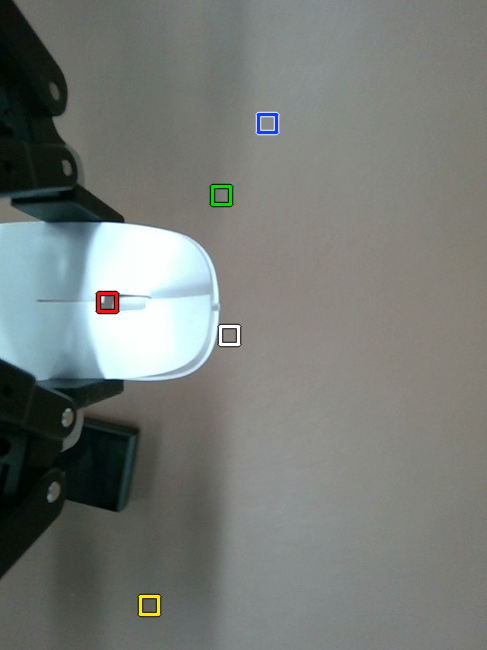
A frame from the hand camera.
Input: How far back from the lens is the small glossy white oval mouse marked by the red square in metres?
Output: 0.135
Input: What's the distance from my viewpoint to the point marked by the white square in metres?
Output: 0.329
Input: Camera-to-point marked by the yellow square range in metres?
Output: 0.355
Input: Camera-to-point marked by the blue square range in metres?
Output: 0.313
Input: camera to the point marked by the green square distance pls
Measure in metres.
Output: 0.320
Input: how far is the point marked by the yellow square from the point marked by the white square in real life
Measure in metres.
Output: 0.258
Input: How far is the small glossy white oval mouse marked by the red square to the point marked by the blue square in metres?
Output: 0.246
